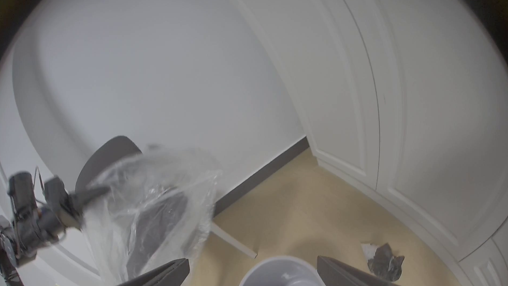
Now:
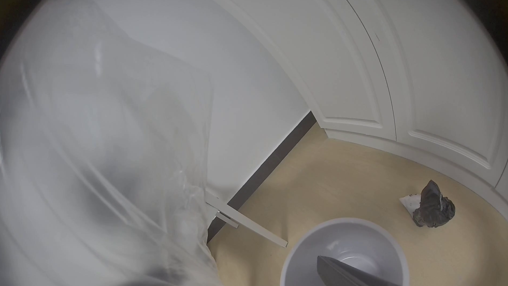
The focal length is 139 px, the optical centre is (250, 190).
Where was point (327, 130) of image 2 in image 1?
[318, 159]
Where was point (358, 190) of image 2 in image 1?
[328, 224]
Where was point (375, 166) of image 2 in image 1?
[350, 206]
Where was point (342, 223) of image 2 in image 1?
[293, 260]
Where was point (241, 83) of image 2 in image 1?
[247, 96]
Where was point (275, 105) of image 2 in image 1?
[275, 122]
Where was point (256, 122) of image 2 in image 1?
[254, 135]
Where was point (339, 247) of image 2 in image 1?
[290, 276]
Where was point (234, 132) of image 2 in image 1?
[231, 141]
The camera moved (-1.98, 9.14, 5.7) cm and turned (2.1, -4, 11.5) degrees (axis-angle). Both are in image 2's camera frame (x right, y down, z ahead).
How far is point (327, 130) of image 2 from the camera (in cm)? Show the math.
Same point in image 1: (318, 159)
Lens distortion: too large to triangulate
Depth by eye ≈ 65.7 cm
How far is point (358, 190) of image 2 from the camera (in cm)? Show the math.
Same point in image 1: (328, 224)
Lens distortion: too large to triangulate
Depth by eye ≈ 45.1 cm
